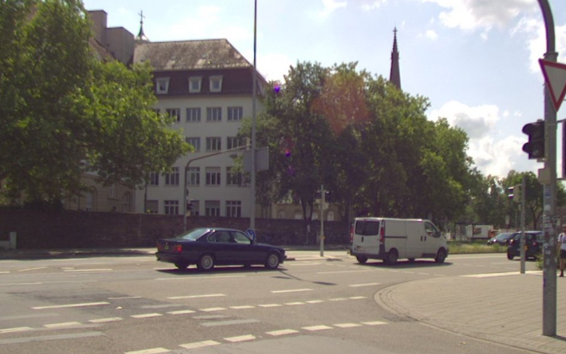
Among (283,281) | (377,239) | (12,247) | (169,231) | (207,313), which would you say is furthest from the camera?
(169,231)

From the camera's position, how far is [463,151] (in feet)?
258

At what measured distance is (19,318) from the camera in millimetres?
9965

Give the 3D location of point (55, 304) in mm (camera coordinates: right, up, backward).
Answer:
(-4783, -2597, -12180)

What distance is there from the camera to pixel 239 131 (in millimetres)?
61761

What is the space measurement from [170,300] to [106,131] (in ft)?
71.9

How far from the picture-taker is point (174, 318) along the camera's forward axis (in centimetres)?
1025

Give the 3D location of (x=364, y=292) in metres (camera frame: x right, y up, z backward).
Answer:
(2.37, -3.24, -16.56)

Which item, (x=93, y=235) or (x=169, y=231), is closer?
(x=93, y=235)

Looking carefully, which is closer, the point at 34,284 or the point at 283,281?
the point at 34,284

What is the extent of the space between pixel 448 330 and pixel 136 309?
5990mm

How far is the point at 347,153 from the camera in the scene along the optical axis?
176ft

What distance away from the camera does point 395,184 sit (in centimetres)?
5655

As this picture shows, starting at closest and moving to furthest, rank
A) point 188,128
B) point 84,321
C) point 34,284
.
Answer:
1. point 84,321
2. point 34,284
3. point 188,128

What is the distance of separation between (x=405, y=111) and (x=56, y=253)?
4565 centimetres

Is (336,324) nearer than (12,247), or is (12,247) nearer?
(336,324)

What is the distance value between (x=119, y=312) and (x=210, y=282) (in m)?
7.32

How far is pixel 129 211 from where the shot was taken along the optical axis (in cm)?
6307

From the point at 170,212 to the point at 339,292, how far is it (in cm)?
4817

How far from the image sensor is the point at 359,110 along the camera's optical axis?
188 feet

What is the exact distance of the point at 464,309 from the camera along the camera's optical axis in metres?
12.7

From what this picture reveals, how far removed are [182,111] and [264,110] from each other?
8871mm

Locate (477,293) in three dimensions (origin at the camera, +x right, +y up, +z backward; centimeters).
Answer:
(543, -316, -1598)
